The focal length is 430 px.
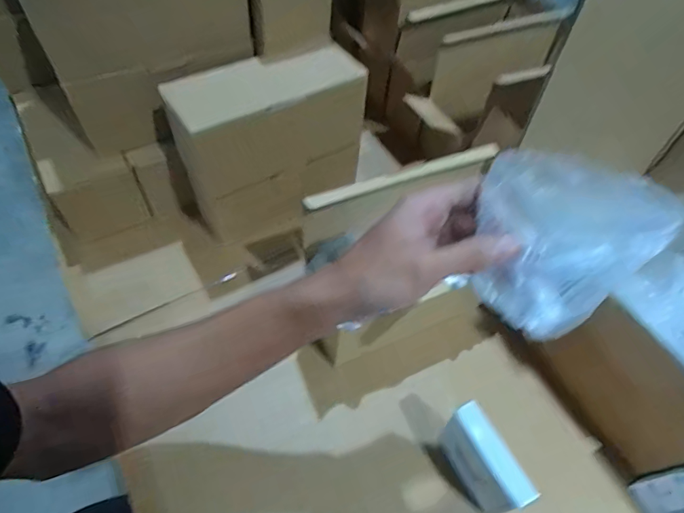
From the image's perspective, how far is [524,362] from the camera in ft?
1.679

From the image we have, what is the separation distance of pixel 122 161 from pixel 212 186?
0.123 meters

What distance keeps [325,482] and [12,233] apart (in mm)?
1499

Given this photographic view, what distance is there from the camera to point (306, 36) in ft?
1.774

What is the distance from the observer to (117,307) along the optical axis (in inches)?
20.75

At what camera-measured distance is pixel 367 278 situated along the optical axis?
27.7cm

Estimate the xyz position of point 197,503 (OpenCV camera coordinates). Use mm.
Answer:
(-135, 230, 400)

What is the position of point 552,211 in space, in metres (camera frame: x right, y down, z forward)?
(0.126, -0.027, 0.257)

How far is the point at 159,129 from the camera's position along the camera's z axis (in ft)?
1.707

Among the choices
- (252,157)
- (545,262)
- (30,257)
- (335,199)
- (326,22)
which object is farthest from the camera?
(30,257)

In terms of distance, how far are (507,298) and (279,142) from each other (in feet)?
1.052

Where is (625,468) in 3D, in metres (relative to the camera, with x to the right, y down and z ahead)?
(0.287, 0.214, 0.434)

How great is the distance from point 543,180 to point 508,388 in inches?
13.52

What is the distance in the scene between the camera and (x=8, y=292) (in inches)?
53.22

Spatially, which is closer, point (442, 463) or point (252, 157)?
point (442, 463)

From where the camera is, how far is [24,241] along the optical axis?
1.416m

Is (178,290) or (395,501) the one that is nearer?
(395,501)

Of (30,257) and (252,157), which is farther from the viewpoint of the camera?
(30,257)

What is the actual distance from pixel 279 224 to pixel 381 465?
13.12 inches

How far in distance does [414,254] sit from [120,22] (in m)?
0.386

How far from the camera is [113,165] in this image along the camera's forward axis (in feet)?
1.712

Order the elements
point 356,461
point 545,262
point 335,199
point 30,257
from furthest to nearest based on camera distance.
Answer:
point 30,257 → point 356,461 → point 335,199 → point 545,262

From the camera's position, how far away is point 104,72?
1.511ft
